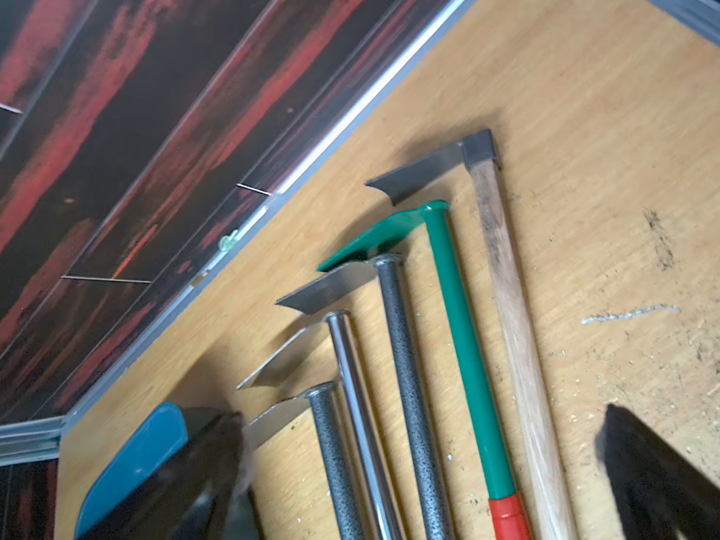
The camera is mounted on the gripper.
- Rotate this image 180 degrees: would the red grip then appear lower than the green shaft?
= no
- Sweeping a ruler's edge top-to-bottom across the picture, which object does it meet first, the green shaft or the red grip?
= the green shaft
